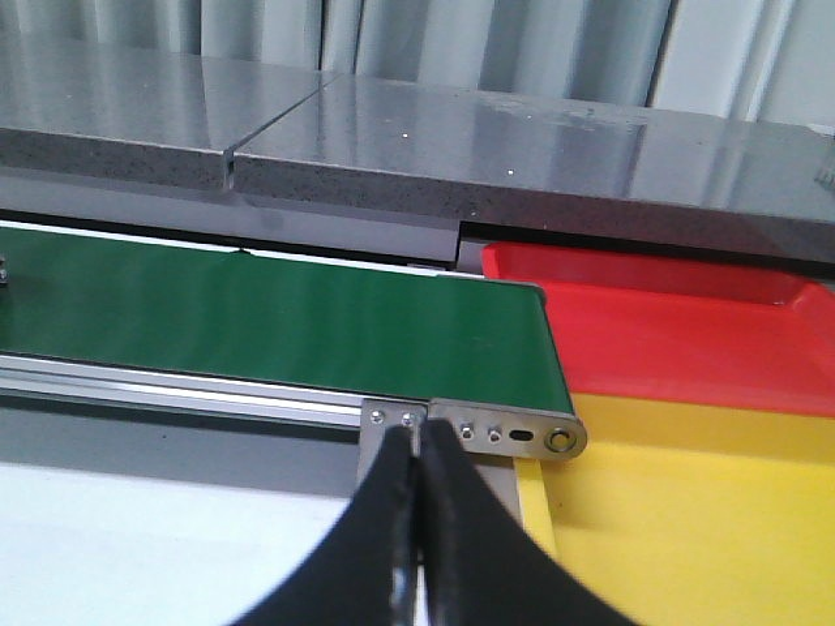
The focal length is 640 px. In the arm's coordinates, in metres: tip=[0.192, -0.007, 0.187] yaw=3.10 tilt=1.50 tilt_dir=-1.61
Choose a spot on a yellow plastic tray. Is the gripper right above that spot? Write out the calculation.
Yellow plastic tray: pixel (692, 514)
Going straight down, the gripper lands: below the image
Gap right in the image ≈ 0.163 m
Gap up in the image ≈ 0.188 m
Image right, in the arm's axes = (cos(yaw), sin(yaw)) = (cos(3.10), sin(3.10)) = (-0.999, 0.042)
Image up, in the arm's axes = (-sin(yaw), cos(yaw)) = (-0.042, -0.999)
Move = gap right * image right + gap up * image up = 0.163 * (-0.999, 0.042) + 0.188 * (-0.042, -0.999) = (-0.171, -0.181) m
Target = tip + move = (0.192, -0.007) + (-0.171, -0.181) = (0.021, -0.188) m
Length of the move = sqrt((-0.171)^2 + (-0.181)^2) = 0.249 m
Lined up (within 0.02 m)? 0.249 >= 0.02, so no
